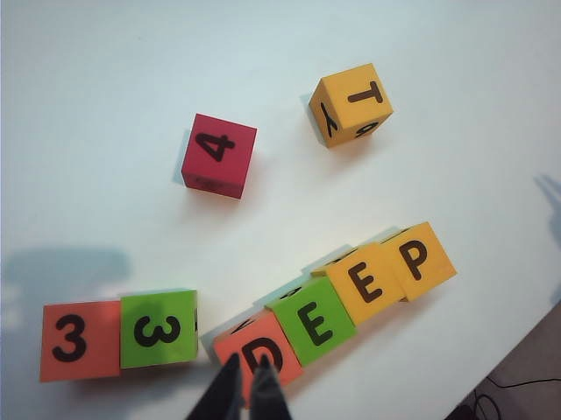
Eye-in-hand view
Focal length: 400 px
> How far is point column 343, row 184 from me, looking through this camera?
about 38.4 cm
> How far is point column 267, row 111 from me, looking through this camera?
about 38.5 cm
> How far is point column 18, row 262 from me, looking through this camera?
about 32.3 cm
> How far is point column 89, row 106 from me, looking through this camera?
about 35.6 cm
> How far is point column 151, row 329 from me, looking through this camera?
about 28.4 cm
